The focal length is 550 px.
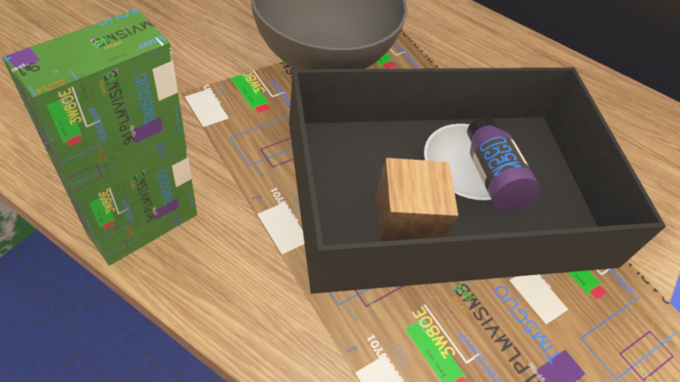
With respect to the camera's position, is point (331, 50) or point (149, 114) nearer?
point (149, 114)

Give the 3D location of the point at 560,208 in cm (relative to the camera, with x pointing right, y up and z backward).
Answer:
(22.5, -1.7, -55.8)

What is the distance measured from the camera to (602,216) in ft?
1.775

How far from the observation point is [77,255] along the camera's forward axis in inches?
18.70

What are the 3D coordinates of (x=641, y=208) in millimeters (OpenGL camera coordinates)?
(269, -16, -488)

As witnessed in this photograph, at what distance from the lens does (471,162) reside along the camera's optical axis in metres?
0.575

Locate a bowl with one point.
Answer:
(329, 30)

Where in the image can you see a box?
[111,129]

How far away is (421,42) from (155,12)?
1.085ft

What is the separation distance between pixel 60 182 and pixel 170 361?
27.30 inches

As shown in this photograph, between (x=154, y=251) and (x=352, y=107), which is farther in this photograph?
(x=352, y=107)

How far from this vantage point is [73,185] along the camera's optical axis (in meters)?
0.373

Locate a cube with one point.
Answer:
(414, 200)

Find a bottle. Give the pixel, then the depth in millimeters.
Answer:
(502,166), 499 millimeters

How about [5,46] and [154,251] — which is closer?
[154,251]

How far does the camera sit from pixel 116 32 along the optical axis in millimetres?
344

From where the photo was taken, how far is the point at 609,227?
45.8 cm

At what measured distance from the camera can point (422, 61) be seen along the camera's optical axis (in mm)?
673

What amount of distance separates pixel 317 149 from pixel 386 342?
0.692ft

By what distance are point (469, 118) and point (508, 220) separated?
0.137 meters

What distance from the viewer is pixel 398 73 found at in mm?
544
